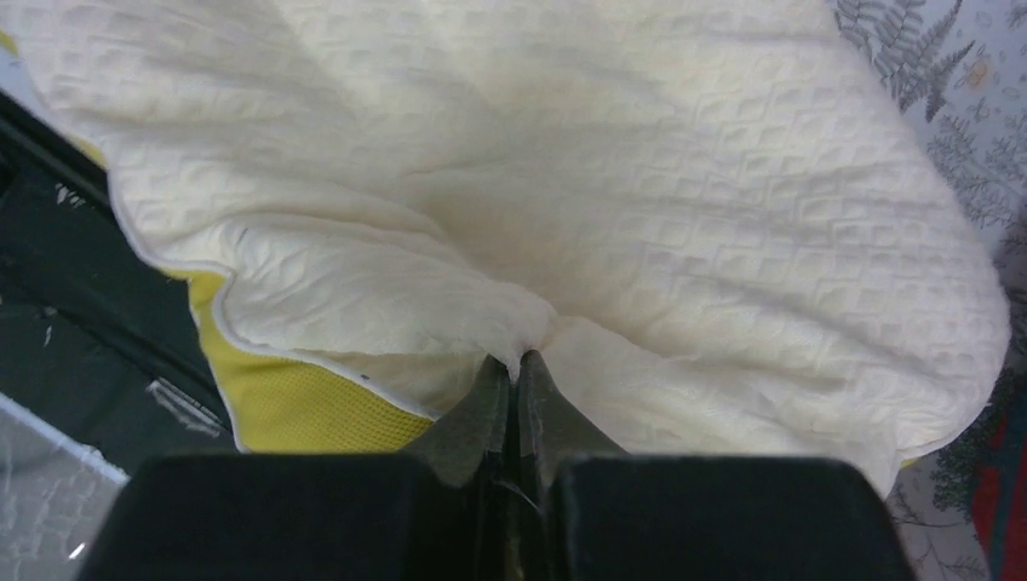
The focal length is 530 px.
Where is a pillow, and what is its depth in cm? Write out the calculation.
Pixel: (606, 182)
Edges: (133, 248), (981, 248)
Apparent size = 981 - 133 = 848 px
True size ~ 33.5 cm
Depth = focal length * true size / apparent size = 530 * 33.5 / 848 = 20.9 cm
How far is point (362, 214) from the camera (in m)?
0.192
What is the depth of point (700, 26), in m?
0.222
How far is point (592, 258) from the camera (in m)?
0.214
